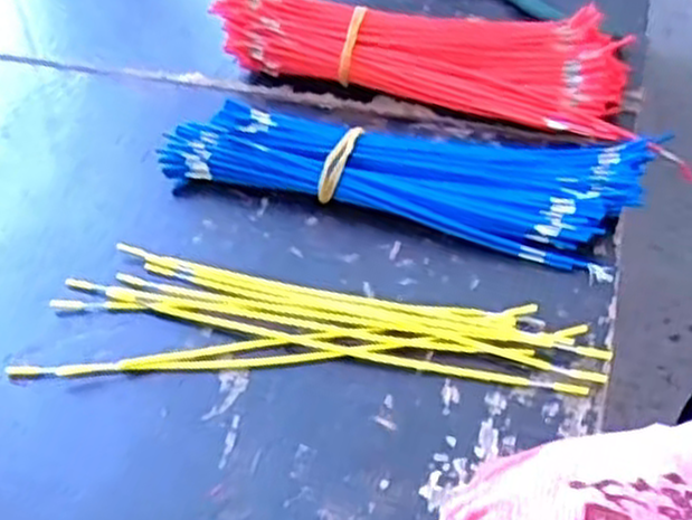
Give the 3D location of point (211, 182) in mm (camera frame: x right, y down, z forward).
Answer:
(-73, -43, 496)

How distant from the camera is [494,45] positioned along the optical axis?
51.7cm

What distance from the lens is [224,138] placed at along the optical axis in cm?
49.3

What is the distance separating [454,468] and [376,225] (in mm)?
143

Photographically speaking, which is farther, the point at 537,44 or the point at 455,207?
the point at 537,44

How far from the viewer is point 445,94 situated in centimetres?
51.5

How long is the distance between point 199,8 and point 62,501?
1.251ft

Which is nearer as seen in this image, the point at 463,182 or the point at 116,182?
the point at 463,182

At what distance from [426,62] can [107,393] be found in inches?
9.98

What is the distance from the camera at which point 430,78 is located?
51.6 centimetres

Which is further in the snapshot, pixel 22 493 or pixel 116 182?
pixel 116 182

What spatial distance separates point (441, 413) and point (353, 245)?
0.109 m

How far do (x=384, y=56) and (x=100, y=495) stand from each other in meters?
0.284

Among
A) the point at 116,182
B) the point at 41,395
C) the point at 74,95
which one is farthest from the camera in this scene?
the point at 74,95

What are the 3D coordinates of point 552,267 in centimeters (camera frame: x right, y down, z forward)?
(10.3, 0.4, 43.7)

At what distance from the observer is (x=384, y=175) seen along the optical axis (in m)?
0.468

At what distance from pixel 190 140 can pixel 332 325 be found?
148mm

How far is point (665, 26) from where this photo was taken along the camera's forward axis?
1.536 m

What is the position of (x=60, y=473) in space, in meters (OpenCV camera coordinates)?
(-0.116, 0.087, 0.391)

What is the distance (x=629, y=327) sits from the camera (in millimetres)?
1077

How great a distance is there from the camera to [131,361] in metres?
0.423

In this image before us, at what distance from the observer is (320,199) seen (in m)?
0.477

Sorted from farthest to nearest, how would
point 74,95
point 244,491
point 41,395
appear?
1. point 74,95
2. point 41,395
3. point 244,491
